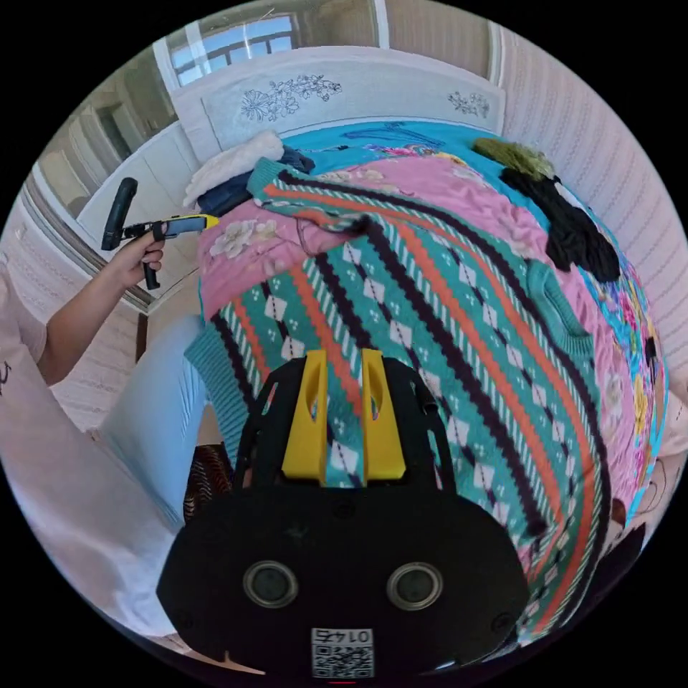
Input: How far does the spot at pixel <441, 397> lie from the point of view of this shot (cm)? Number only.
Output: 22.6
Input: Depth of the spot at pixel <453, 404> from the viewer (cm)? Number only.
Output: 22.3
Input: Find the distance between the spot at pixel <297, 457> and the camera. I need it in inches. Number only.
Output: 2.5
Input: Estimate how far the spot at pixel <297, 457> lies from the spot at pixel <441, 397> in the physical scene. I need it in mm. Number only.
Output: 213
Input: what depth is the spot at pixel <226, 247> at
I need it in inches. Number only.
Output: 14.1
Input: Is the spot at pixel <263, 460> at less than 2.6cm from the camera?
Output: Nope
